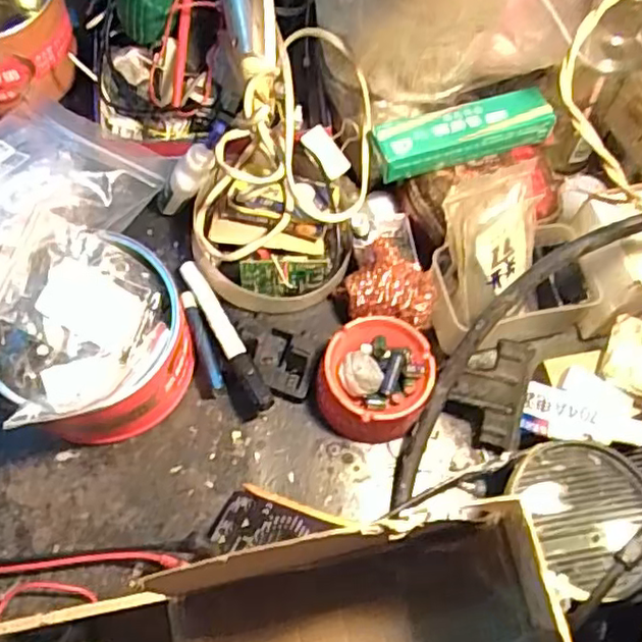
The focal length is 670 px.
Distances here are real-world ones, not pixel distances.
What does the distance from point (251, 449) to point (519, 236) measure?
0.827 feet

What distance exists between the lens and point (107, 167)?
0.53 meters

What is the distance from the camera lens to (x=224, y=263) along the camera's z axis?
512 mm

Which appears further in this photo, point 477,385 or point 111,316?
point 477,385

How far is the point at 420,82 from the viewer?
19.70 inches

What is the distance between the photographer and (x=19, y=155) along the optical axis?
51.2 centimetres

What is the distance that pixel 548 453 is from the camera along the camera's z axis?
42.9 cm

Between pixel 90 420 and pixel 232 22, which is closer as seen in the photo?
pixel 90 420

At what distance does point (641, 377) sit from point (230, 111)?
1.219ft

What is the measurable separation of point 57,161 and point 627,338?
0.45 metres

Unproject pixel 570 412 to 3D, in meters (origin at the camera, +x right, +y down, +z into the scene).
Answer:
(0.169, 0.062, 0.450)

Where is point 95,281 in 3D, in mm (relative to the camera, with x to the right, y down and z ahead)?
(-147, -26, 434)

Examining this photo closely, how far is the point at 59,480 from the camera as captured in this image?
0.47 metres

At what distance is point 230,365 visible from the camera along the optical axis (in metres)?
0.49

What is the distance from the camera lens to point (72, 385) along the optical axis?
0.42 meters

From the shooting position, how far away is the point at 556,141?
576 millimetres

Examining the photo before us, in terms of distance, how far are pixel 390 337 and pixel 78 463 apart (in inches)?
9.53

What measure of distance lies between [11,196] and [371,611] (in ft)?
1.25

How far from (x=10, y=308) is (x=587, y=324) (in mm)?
412

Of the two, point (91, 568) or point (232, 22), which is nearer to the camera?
point (91, 568)

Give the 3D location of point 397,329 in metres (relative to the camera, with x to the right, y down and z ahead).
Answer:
(0.057, 0.006, 0.492)
